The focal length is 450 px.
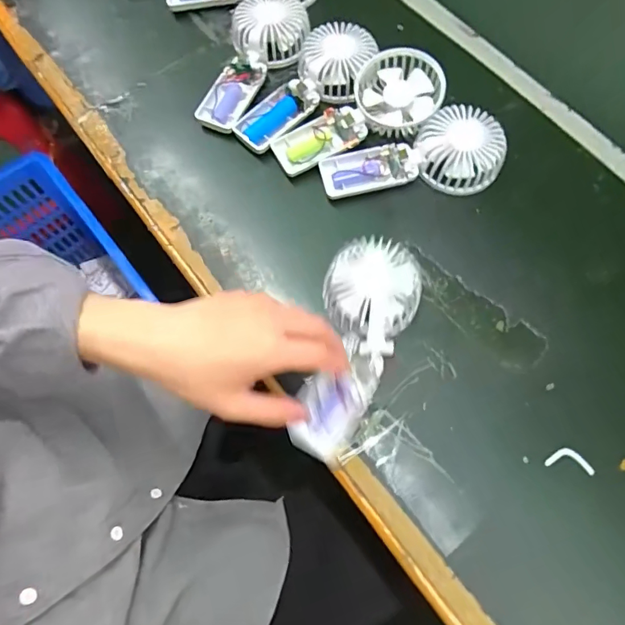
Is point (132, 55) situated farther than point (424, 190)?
Yes

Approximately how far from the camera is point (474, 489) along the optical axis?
14.47 inches

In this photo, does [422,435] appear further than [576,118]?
No

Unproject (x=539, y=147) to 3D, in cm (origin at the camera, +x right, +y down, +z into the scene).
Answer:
(23.4, -17.0, 46.4)

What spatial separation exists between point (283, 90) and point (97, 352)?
349mm

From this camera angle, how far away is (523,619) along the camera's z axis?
13.33 inches

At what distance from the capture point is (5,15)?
523 mm

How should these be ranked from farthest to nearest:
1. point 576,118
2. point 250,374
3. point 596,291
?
1. point 576,118
2. point 596,291
3. point 250,374

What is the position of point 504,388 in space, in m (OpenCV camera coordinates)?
(0.169, 0.067, 0.396)

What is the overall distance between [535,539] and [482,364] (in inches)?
5.66

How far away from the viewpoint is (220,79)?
497 millimetres

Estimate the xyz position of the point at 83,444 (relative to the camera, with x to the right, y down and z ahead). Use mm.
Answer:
(-214, 123, 421)

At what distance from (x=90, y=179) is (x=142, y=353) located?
42.88 inches

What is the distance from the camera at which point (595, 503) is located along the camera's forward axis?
362 mm

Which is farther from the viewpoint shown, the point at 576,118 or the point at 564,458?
the point at 576,118

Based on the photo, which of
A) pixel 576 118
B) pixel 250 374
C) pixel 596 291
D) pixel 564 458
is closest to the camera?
pixel 250 374

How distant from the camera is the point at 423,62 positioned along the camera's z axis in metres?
0.47

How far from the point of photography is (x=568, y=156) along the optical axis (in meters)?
0.45

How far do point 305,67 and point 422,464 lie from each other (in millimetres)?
419

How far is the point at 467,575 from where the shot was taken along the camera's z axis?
34.6 cm

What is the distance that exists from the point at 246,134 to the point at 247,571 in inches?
17.12

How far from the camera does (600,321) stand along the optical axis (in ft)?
1.34

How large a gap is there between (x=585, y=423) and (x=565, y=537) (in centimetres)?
9.3
